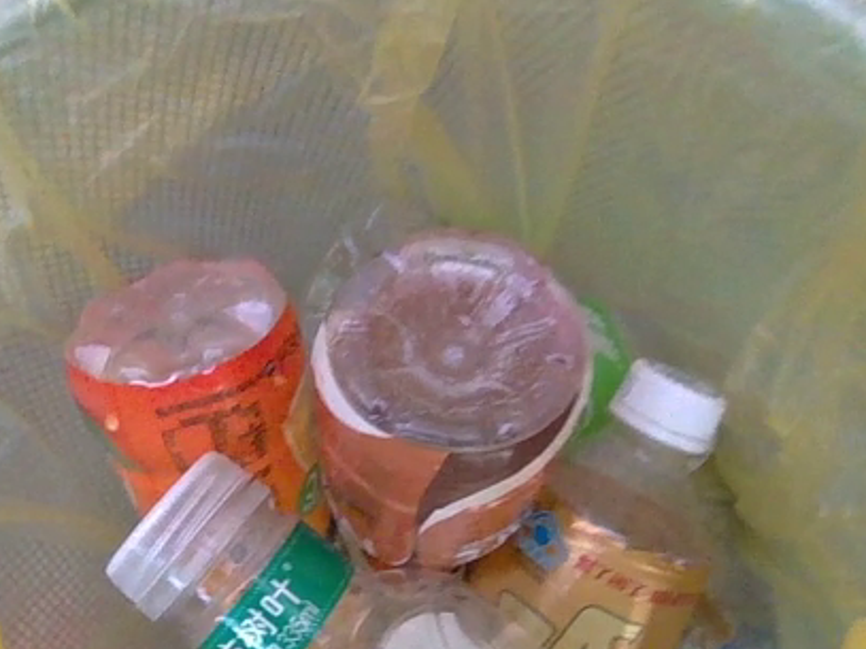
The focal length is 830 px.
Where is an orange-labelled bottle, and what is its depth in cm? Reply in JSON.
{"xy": [192, 379], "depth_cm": 20.7}
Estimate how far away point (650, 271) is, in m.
0.231
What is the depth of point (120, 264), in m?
0.235
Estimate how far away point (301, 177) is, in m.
0.244
